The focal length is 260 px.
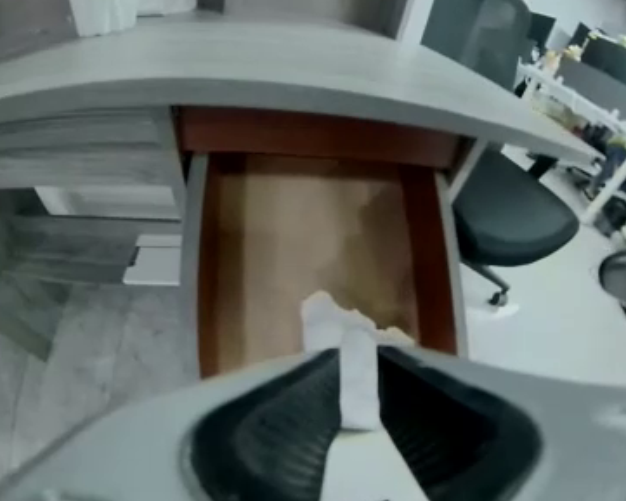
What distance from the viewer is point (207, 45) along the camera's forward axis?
0.116 m

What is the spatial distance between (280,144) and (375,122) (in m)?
0.061

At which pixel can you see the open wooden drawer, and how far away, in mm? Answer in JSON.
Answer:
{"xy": [286, 231], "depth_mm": 216}

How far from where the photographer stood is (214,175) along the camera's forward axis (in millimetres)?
183

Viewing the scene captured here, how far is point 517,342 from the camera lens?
77.6 cm

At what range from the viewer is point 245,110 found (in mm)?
132

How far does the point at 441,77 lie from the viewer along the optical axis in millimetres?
146

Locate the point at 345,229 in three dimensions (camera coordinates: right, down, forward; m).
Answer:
(0.028, -0.018, 0.222)

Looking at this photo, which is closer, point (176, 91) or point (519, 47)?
point (176, 91)

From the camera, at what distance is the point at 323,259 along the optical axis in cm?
21.4

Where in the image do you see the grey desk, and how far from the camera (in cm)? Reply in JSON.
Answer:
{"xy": [215, 73], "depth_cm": 8.5}

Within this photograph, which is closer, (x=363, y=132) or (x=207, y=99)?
(x=207, y=99)

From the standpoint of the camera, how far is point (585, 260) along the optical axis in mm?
1090

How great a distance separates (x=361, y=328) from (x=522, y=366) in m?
0.936

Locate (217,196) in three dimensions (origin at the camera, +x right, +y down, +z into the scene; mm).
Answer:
(-75, -41, 200)

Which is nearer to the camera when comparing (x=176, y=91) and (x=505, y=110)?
(x=176, y=91)

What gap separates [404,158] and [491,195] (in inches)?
21.23

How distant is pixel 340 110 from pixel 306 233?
13.2cm

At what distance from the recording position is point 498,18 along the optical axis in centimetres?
49.7
